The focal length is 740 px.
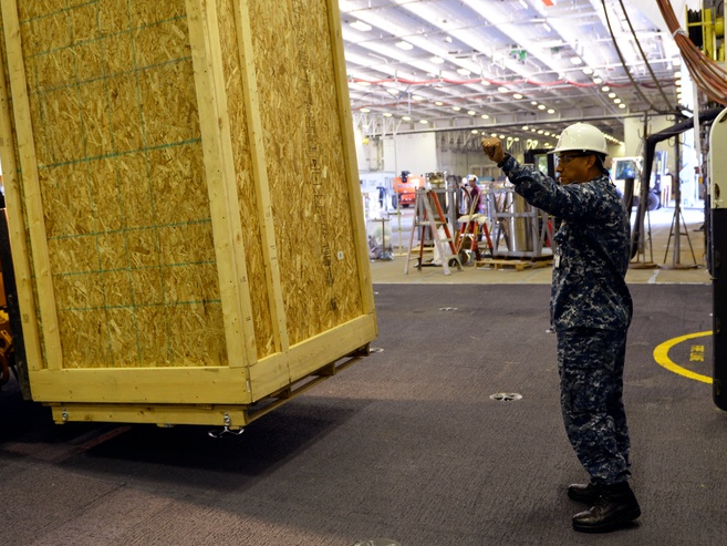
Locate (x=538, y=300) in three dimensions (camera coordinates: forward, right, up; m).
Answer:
(9.43, 2.21, -0.35)

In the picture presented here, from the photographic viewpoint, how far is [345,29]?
58.7 feet

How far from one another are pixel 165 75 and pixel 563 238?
81.4 inches

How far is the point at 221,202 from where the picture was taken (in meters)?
3.52

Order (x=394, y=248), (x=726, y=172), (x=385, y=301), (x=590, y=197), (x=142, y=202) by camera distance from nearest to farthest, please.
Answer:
(x=590, y=197)
(x=142, y=202)
(x=726, y=172)
(x=385, y=301)
(x=394, y=248)

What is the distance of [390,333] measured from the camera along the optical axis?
7.79 m

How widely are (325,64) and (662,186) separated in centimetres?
2848

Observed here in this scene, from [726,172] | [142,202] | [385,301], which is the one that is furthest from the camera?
[385,301]

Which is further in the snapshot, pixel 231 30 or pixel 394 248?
pixel 394 248

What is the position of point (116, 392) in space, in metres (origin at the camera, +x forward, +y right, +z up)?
(3.93, -1.30, -0.63)

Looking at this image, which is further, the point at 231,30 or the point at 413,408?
the point at 413,408

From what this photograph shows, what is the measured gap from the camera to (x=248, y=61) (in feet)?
12.2

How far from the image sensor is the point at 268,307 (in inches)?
150

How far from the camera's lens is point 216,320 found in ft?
12.1

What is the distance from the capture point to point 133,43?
3686 mm

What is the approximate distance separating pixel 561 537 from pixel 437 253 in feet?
34.1

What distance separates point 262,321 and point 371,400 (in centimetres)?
183

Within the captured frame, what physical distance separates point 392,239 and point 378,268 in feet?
22.0

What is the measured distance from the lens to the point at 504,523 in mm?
3330

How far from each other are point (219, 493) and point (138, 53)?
2.25 m

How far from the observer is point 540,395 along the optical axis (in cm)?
524

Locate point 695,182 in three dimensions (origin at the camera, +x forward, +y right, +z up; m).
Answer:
(29.46, 13.14, 3.60)

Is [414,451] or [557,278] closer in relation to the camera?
[557,278]
